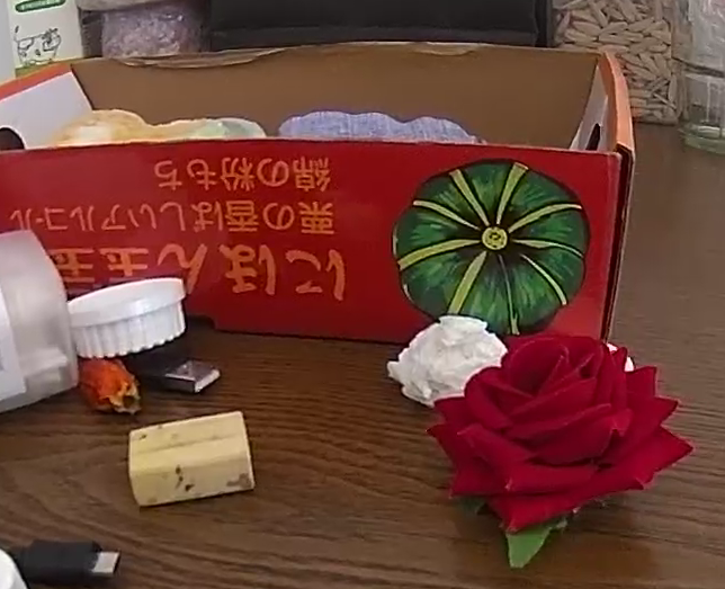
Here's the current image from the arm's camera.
Query: Please report the distance between the lens and the spot at pixel x=312, y=357. Answer in centimetres. Roughly is fine. Leave out the unit.
Result: 27
Query: What's the distance from my viewpoint to the red fabric rose near x=560, y=429, in centimetres? Roughly is fine. Leave out the unit.
Result: 18
Query: what depth is the spot at pixel x=663, y=464 at
Answer in centimetres. Roughly is fine. Leave out the unit.
Result: 18
Query: Could you check which is nearer to the camera, the spot at pixel x=346, y=374 or the spot at pixel x=630, y=386?
Result: spot at pixel x=630, y=386
Query: Tell me how far into the scene the spot at pixel x=328, y=524 sits, measured from the camera. Answer in centimetres. Roughly is fine. Leave out the unit.
Result: 20
Query: What distance is there between the spot at pixel x=663, y=464 and the red fabric rose near x=560, y=429, in centimetres? Roughly is fine. Leave out the unit.
Result: 3
Query: Compute the norm of the vector from the spot at pixel x=590, y=7 to the spot at pixel x=346, y=374. Answer in centimetres. Roughly is fine. Leave out the unit.
Result: 42
